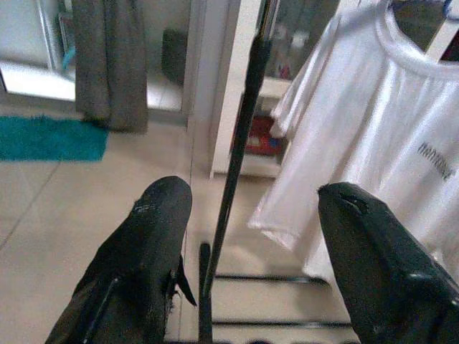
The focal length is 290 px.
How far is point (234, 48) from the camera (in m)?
0.893
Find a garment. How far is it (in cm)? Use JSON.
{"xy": [367, 114], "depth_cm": 50.5}
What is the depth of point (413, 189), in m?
0.507
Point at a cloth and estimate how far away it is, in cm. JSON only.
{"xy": [110, 86], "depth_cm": 111.2}
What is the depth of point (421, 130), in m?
0.470
